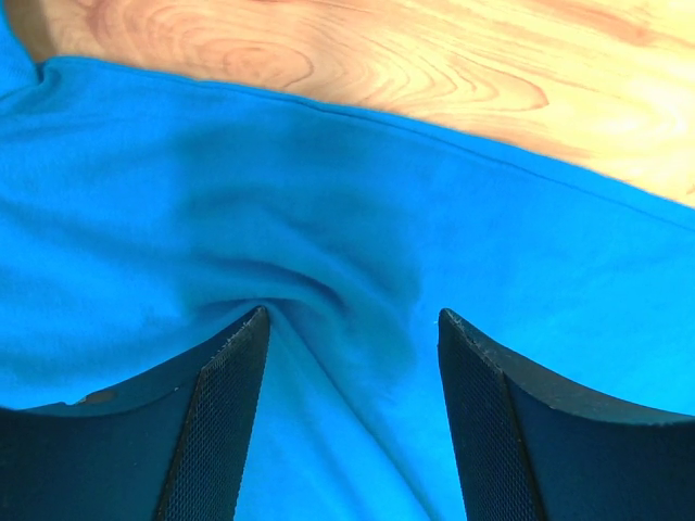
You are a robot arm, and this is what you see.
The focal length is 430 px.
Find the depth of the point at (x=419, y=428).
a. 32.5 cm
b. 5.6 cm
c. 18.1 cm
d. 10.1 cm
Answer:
c
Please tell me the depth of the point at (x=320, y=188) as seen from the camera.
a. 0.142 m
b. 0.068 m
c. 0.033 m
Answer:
a
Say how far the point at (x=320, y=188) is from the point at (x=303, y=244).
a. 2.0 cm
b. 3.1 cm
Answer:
a
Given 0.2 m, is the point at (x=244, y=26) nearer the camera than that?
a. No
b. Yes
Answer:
b
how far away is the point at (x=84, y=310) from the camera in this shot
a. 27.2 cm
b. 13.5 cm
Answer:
b
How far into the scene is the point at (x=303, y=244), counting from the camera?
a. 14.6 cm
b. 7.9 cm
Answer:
a
